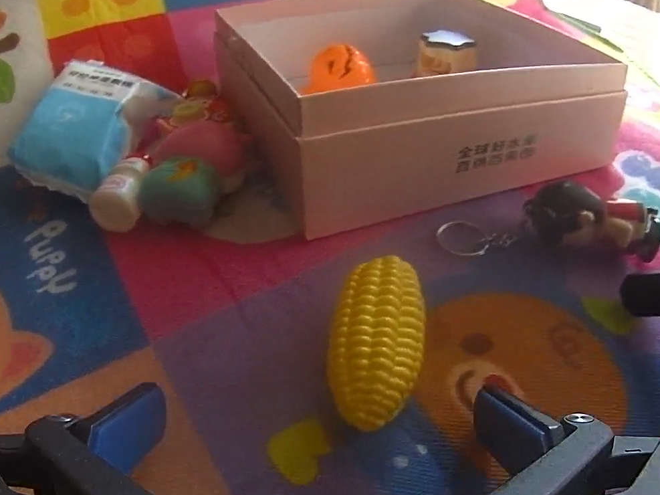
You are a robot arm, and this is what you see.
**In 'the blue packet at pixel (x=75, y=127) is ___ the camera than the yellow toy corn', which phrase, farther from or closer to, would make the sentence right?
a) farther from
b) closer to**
a

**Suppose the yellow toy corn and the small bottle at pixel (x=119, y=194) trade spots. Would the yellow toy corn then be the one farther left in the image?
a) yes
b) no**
a

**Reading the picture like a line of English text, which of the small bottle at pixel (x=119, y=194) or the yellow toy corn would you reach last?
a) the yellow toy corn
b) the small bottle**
a

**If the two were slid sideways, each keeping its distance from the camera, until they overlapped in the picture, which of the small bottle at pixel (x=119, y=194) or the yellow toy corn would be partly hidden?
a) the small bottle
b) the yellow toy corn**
a

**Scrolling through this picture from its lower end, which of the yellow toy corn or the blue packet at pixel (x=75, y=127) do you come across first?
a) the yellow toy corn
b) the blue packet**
a

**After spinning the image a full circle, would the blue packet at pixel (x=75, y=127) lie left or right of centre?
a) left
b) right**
a

